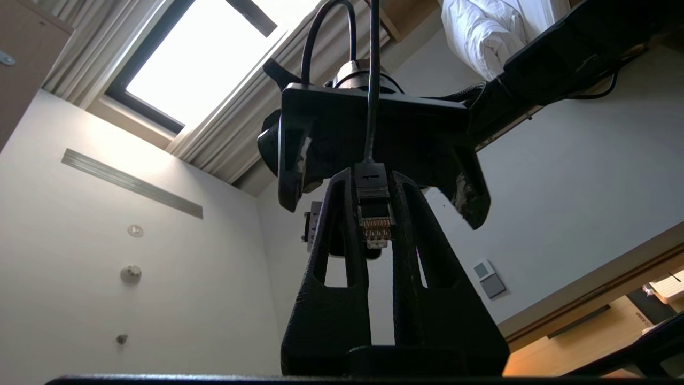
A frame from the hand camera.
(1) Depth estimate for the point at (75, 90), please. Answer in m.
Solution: 2.05 m.
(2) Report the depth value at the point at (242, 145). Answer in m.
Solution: Approximately 2.67 m.
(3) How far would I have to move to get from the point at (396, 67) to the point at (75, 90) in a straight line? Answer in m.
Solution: Around 2.09 m, point to point.
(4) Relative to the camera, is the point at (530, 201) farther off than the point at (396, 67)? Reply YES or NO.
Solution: NO.
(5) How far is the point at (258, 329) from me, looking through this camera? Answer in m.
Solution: That's 2.04 m.
